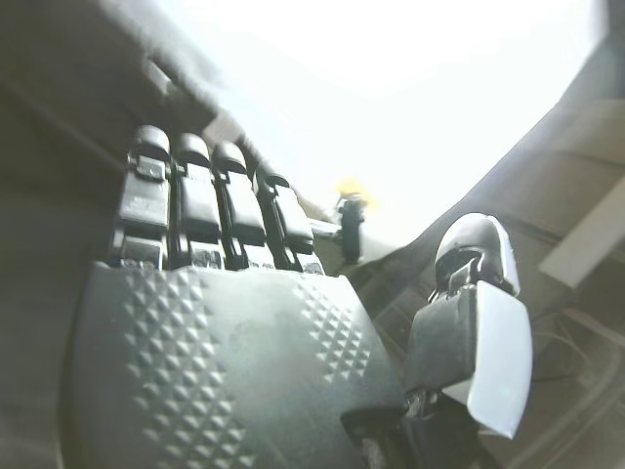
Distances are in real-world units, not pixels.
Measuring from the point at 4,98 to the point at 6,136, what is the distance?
0.196ft

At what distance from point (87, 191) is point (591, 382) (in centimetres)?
222.1

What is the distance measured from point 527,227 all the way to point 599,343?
73.3 centimetres

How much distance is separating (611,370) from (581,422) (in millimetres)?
305

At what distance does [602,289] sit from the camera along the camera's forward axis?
1685mm

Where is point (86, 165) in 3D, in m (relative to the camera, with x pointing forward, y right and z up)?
(0.533, -0.395, 0.154)

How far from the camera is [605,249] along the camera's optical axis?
4.943 ft

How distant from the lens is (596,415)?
157.7cm

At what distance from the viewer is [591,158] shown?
1839mm

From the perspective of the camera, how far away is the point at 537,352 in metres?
1.793

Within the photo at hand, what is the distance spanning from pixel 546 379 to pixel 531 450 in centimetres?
38.2

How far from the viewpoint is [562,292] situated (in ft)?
5.857

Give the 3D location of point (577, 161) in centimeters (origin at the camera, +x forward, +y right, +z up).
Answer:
(187.9, 150.9, 57.0)

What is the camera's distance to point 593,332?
1667mm

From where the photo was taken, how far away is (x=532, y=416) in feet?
5.675

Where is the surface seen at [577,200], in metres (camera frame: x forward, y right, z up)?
(1.826, 1.463, 0.328)

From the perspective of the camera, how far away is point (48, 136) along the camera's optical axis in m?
0.491
